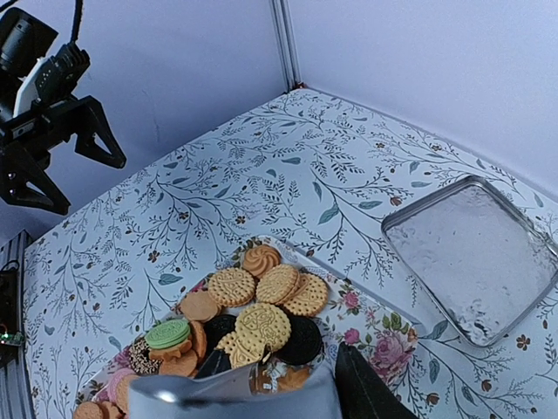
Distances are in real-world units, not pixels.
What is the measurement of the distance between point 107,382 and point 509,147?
24.28 inches

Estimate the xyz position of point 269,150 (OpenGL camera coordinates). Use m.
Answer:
(-0.017, 0.095, -0.489)

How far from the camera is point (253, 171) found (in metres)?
0.454

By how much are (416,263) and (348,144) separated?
0.240 meters

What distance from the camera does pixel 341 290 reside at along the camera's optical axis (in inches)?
10.94

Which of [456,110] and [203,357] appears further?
[456,110]

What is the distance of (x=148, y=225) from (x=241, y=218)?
0.145m

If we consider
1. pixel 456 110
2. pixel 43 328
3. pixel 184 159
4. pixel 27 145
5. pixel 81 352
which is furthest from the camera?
pixel 184 159

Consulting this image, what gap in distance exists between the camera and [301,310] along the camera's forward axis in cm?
26.4

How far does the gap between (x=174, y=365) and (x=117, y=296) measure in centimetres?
15.4

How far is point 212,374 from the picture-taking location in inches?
2.94

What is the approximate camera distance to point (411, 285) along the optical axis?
0.902ft

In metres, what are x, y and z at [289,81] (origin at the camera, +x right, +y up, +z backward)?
(0.025, 0.321, -0.712)

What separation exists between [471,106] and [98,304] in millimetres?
608

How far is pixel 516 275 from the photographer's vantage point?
246mm

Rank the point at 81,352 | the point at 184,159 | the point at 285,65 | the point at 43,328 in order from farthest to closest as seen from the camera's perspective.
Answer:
the point at 285,65 → the point at 184,159 → the point at 43,328 → the point at 81,352

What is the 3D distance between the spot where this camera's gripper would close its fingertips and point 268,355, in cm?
15.9

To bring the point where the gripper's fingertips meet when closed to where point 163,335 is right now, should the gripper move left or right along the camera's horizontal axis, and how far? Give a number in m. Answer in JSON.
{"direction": "left", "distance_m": 0.107}

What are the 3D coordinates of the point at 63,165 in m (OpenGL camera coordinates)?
(-0.432, 0.084, -0.480)

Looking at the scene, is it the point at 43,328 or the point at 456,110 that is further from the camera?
the point at 456,110

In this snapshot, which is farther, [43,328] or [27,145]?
[43,328]

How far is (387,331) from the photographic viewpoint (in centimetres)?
24.5

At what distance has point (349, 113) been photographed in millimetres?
537

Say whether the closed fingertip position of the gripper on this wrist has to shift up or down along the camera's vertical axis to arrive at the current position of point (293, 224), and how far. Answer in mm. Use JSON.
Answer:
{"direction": "up", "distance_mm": 32}

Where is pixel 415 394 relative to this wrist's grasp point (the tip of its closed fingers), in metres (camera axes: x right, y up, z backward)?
(0.113, -0.105, -0.106)

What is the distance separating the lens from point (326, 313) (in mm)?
269

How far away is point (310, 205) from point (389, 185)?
0.111m
